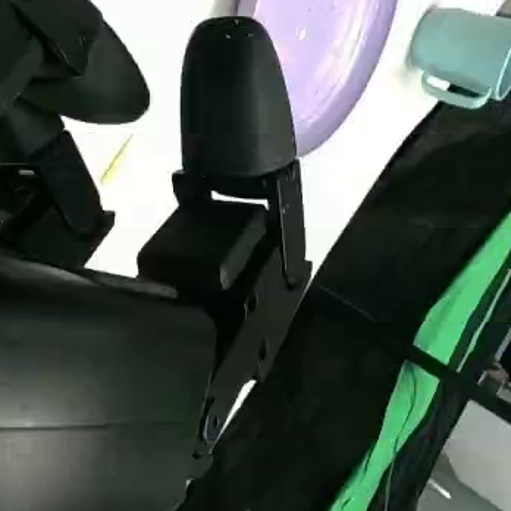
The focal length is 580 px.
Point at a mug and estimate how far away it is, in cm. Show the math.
Pixel: (466, 49)
Endpoints: (458, 105), (476, 14)
Size in pixels = sqrt((476 - 458)^2 + (105 - 14)^2) = 93 px
Physical size ≈ 8.8 cm
Distance from the camera = focal length * physical size / size in pixels = 580 * 8.8 / 93 = 54.9 cm
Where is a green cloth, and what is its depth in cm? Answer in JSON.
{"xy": [439, 334], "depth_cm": 87.1}
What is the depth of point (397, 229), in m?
0.947
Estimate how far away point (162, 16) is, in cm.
29.5
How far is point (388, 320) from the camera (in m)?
0.868
